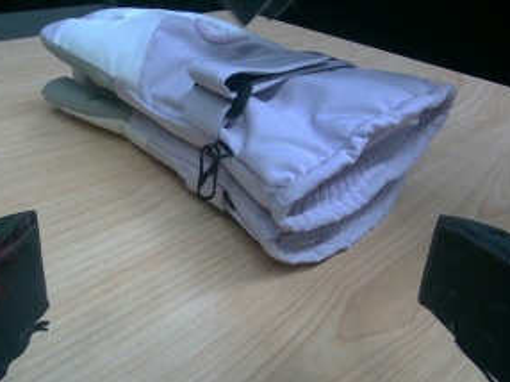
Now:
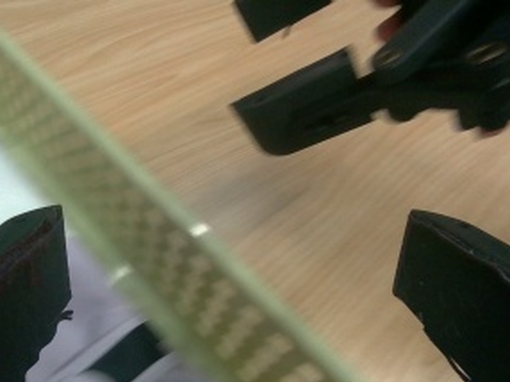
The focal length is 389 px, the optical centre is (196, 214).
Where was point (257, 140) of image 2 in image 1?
moved
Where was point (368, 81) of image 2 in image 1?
moved
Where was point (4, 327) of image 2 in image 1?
on the gripper
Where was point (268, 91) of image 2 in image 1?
moved
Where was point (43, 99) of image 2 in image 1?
out of view
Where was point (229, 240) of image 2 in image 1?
out of view
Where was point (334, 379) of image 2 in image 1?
out of view
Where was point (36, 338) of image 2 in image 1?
on the gripper
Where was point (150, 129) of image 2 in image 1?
out of view
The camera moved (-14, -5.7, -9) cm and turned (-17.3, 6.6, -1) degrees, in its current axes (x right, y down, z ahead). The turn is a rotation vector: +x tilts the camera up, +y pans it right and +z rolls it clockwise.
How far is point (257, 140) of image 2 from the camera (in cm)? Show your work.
Same point in image 1: it moved, so can't triangulate
Estimated depth ≈ 12.8 cm
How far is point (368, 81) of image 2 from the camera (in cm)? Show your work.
Same point in image 1: it moved, so can't triangulate
Estimated depth ≈ 10.8 cm
